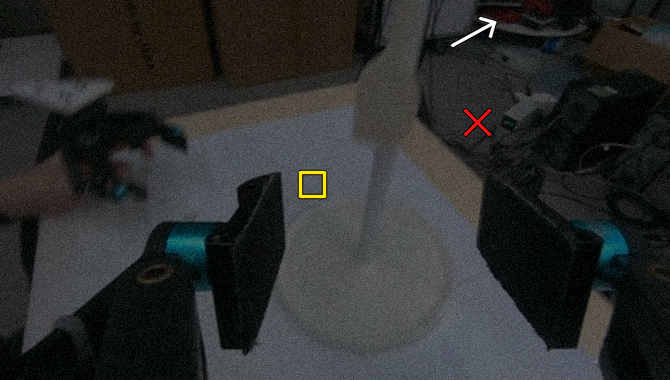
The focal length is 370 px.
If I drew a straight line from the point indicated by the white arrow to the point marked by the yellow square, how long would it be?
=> Close to 2.48 m.
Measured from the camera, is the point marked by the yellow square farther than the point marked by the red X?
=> No
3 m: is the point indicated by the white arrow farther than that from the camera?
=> No
